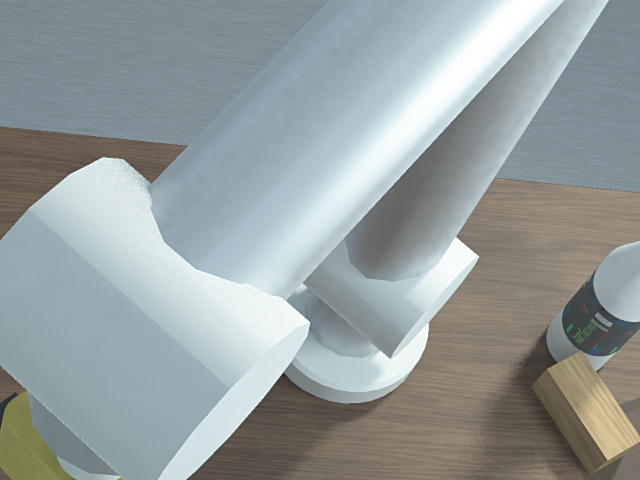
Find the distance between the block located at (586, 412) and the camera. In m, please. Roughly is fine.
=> about 1.19 m
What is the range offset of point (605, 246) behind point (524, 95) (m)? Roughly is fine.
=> about 0.47 m
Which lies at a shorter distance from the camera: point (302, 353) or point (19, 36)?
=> point (302, 353)
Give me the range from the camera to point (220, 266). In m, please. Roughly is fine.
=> about 0.60 m
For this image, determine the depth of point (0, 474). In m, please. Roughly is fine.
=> about 1.11 m
